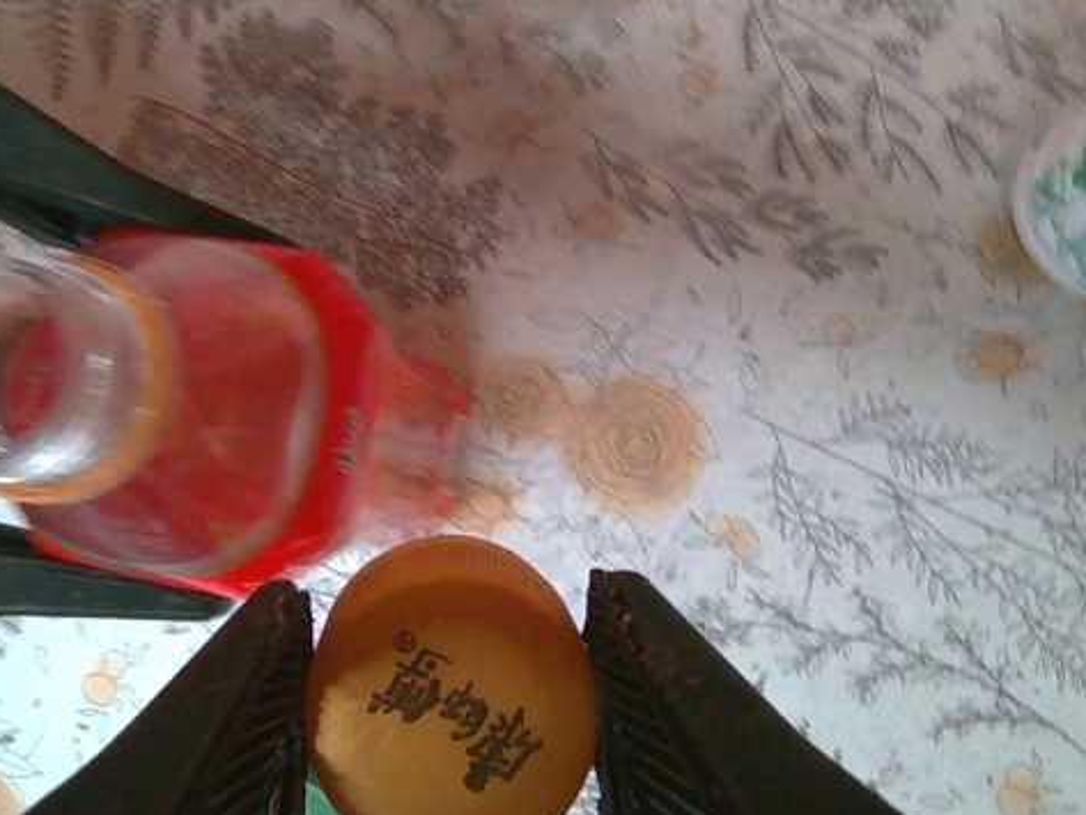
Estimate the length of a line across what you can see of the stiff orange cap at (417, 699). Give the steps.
Actual size ~ 2.9 cm
Endpoints: (308, 699), (598, 699)
Size in the image = 598 - 308 = 290 px
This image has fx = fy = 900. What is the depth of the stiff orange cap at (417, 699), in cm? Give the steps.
Distance = focal length * actual size / size in the image = 900 * 2.9 / 290 = 9.0 cm
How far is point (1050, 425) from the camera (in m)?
0.281
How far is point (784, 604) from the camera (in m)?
0.283
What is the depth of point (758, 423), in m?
0.294
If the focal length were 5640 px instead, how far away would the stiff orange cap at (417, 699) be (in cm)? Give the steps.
Distance = focal length * actual size / size in the image = 5640 * 2.9 / 290 = 56.4 cm
